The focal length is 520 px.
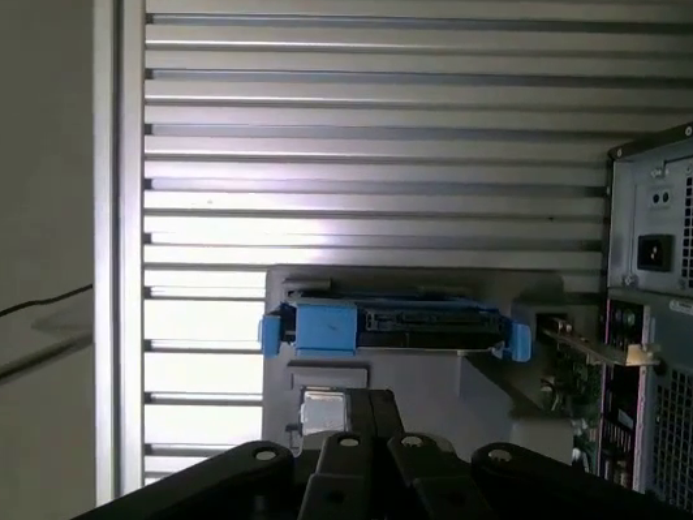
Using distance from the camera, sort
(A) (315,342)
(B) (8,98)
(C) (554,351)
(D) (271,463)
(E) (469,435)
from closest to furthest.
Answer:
(D) (271,463) → (A) (315,342) → (C) (554,351) → (E) (469,435) → (B) (8,98)

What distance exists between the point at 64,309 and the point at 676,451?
3.945 feet

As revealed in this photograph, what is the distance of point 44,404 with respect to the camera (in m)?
1.166

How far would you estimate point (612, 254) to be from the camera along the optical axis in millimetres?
376

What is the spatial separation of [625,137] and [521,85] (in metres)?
0.086

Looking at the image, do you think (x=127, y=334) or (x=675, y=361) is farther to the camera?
(x=127, y=334)

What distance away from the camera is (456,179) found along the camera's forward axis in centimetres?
37.7

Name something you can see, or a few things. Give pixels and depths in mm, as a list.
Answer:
- drive (397, 325): 225 mm

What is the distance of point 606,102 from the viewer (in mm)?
377

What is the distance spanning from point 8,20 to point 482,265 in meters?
1.277

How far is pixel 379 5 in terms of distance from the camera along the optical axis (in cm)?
36.9

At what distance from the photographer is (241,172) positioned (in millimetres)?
372

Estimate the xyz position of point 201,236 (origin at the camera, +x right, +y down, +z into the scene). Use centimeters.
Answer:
(-10.6, -1.7, 37.4)

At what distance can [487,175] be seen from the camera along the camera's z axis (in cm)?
37.7

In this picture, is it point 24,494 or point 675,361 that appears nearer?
point 675,361

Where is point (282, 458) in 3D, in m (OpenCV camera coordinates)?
(-0.014, 0.042, 0.108)

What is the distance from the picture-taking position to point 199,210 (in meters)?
0.373

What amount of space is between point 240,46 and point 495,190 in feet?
0.695
